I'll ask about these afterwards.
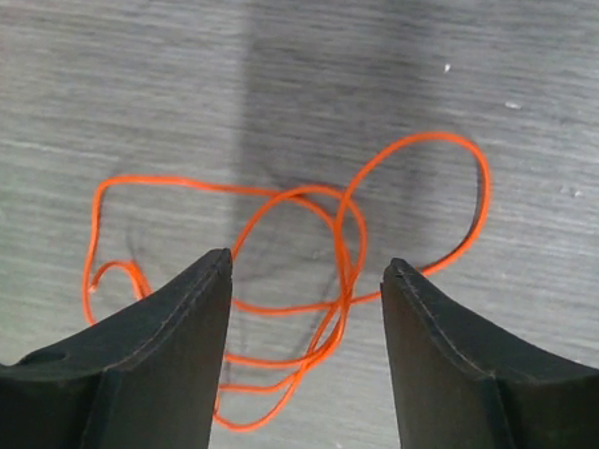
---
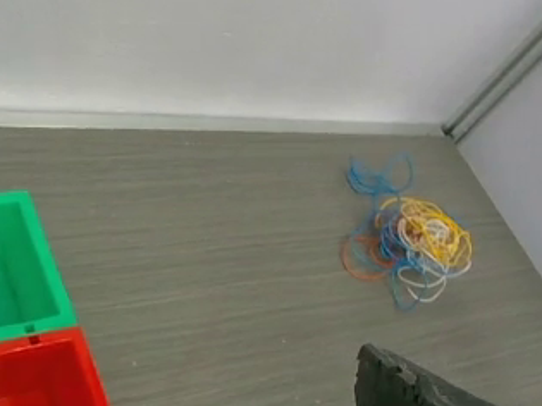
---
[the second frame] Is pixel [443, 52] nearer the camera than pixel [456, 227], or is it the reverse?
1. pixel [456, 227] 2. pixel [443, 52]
1
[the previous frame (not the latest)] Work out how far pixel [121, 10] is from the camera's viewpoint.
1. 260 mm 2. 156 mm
2
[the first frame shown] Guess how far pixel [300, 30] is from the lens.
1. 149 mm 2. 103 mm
1
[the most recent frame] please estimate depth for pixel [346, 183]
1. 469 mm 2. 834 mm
2
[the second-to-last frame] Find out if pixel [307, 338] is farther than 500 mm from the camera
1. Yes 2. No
2
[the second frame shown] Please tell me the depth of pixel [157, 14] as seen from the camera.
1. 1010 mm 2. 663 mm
2
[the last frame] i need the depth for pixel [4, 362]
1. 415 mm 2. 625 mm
1
